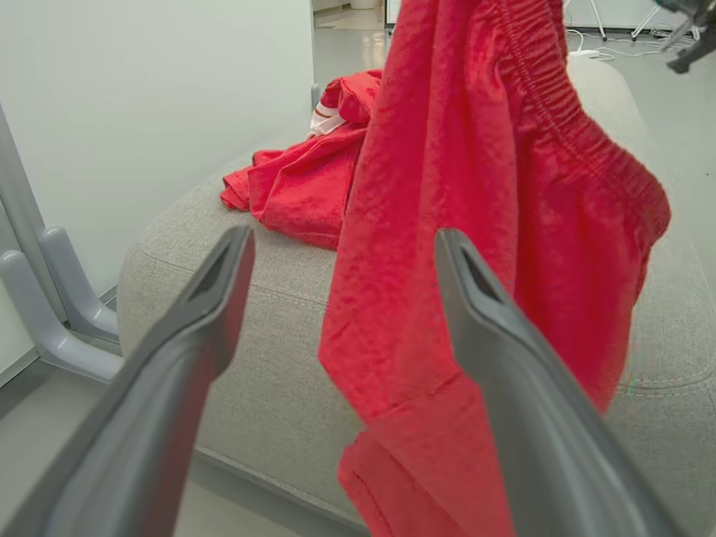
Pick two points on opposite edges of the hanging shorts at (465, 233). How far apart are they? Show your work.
True size ≈ 12.8 cm
Endpoints: (348, 201), (643, 283)
Size in the image = √((643 - 348)² + (283 - 201)²) = 306 px
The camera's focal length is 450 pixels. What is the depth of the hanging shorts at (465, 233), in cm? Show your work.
Depth = focal length × true size / size in the image = 450 × 12.8 / 306 = 18.8 cm
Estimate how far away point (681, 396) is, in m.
0.280
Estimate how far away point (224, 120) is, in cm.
101.7
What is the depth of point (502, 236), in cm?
18.1
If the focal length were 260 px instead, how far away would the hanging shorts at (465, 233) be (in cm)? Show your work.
Depth = focal length × true size / size in the image = 260 × 12.8 / 306 = 10.9 cm
